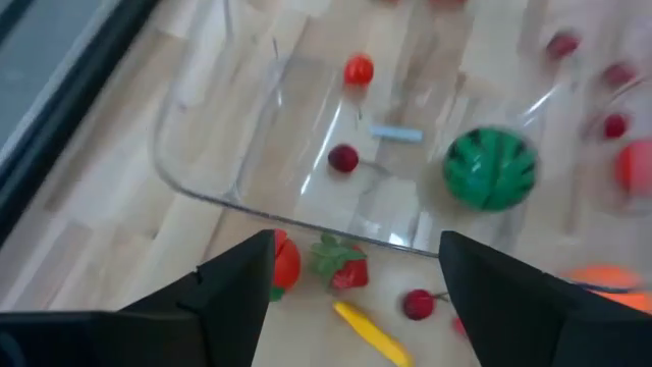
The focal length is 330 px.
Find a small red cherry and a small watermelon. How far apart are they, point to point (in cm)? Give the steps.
Small red cherry: at (342, 156), depth ≈ 24.8 cm
Small watermelon: at (490, 161), depth ≈ 21.8 cm
Difference across the image ≈ 9.7 cm
Depth difference = 24.8 - 21.8 = 3.0 cm
Straight-line distance = sqrt(difference across the image^2 + depth difference^2) = sqrt(9.7^2 + 3.0^2) = 10.2 cm
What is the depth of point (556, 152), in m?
0.28
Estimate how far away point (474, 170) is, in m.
0.22
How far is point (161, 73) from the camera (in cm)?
27.7
